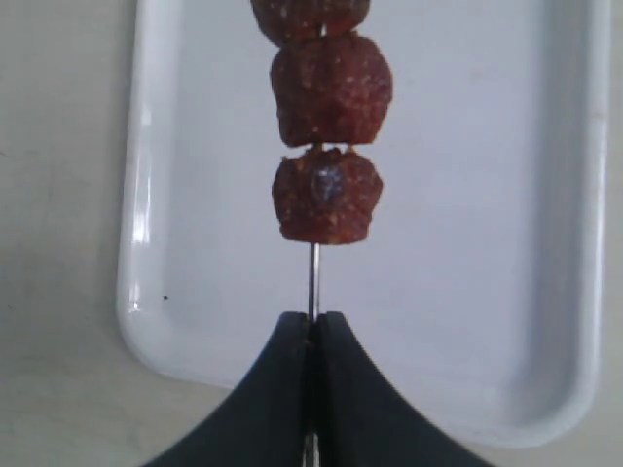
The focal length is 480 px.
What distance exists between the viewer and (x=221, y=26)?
0.706ft

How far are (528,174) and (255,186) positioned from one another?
10.6cm

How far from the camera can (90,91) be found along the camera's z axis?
0.795ft

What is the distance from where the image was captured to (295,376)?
0.283 ft

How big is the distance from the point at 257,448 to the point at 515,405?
0.441ft

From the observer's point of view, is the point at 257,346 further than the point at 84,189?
No

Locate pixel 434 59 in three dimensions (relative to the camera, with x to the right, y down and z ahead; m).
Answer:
(0.047, -0.059, 0.182)

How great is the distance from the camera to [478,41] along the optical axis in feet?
0.578

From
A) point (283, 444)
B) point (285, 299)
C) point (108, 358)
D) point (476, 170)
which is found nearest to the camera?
point (283, 444)

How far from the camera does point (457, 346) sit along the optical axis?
175 mm

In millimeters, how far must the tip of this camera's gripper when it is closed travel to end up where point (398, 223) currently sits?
78

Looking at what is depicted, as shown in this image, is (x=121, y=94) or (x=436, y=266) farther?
(x=121, y=94)

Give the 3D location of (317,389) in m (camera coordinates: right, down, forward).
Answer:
(0.002, 0.038, 0.104)

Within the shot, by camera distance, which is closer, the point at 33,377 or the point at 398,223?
the point at 398,223

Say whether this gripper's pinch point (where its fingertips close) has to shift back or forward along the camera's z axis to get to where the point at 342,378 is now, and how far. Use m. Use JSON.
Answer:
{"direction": "back", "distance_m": 0.035}

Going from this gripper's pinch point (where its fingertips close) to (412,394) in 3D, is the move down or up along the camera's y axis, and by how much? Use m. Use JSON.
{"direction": "down", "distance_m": 0.035}

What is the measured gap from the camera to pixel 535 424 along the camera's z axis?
0.161 meters

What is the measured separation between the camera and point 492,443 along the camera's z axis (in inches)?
6.51

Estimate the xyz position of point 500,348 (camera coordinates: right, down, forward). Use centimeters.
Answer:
(6.7, 4.7, 17.0)

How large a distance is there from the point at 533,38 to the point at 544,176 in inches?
1.92

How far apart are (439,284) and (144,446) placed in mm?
155

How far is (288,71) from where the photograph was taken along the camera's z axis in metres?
0.100

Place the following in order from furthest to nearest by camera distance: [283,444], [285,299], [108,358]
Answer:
[108,358], [285,299], [283,444]

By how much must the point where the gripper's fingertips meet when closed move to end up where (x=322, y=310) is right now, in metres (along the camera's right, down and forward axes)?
(0.006, 0.007, 0.073)

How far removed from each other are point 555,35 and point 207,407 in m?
0.201

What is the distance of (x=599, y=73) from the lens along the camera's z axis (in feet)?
0.527
